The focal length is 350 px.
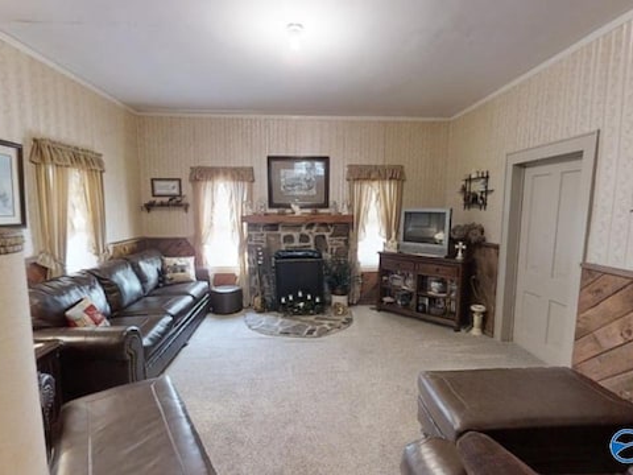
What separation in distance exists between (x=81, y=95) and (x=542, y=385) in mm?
4749

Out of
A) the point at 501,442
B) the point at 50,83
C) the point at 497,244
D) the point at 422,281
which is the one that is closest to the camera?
the point at 501,442

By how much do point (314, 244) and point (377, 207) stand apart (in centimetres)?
111

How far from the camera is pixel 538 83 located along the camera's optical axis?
3257mm

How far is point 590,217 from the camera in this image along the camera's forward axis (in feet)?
8.81

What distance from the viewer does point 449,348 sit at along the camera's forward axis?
12.2 ft

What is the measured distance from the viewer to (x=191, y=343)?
3.74 m

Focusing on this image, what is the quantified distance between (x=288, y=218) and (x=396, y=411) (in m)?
3.01

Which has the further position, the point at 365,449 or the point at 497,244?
the point at 497,244

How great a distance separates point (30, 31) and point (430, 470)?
3779mm

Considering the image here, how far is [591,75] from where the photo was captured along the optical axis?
2.67 meters

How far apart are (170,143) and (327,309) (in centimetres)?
330

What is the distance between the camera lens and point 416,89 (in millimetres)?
3893

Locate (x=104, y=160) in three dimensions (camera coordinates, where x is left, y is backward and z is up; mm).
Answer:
(2516, -4115, 917)

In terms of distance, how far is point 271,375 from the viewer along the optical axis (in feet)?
10.1

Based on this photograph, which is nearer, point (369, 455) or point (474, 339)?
point (369, 455)

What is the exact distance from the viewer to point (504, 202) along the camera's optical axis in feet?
12.5

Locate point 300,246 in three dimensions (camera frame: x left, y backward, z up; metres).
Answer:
(0.25, -5.20, -0.13)

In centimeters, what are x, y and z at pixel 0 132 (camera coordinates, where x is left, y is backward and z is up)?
(240, -263, 80)

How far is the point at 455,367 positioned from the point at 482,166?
8.12ft

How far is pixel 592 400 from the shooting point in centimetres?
180

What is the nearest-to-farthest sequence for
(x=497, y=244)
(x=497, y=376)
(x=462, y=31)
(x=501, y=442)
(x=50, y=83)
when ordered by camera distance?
(x=501, y=442) → (x=497, y=376) → (x=462, y=31) → (x=50, y=83) → (x=497, y=244)

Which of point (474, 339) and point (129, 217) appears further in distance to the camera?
point (129, 217)
